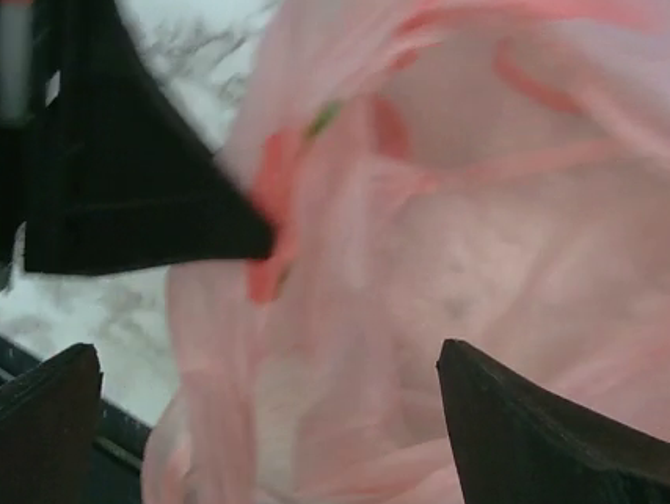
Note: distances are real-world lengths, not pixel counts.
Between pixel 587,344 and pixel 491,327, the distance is 0.044 meters.
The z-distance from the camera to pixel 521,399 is 0.106 meters.
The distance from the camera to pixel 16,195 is 0.163 meters.
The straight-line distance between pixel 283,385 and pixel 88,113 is 0.138 meters.
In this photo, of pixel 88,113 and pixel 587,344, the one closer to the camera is pixel 88,113.
